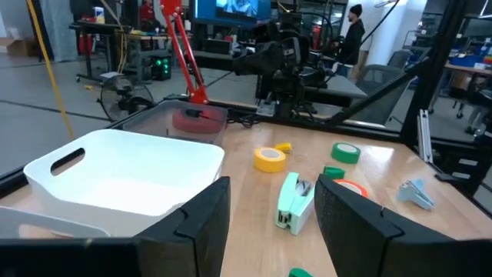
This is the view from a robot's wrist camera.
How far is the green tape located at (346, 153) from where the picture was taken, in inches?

21.6in

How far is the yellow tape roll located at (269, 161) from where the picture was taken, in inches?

18.4in

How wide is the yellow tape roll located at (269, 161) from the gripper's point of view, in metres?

0.060m

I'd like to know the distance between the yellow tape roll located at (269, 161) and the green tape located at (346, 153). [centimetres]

19.4cm

